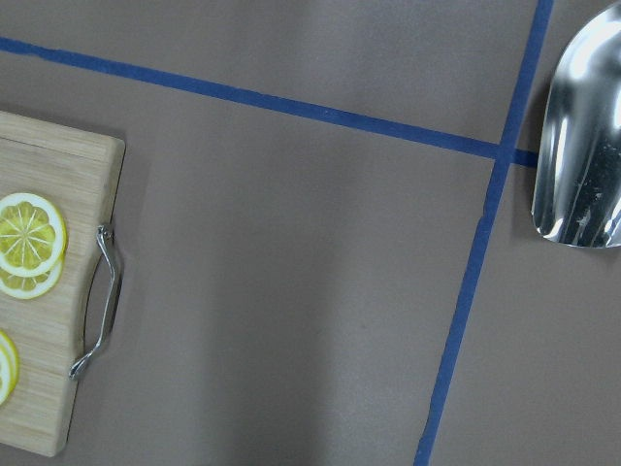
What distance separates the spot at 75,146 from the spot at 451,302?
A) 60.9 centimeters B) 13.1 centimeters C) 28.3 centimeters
C
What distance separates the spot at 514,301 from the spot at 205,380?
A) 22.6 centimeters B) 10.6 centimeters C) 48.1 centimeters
A
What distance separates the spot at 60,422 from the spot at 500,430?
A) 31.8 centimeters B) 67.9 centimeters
A
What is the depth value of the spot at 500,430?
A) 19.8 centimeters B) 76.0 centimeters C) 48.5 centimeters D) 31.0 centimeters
D
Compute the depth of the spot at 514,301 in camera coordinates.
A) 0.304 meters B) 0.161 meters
A
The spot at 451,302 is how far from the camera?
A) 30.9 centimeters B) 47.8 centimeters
A
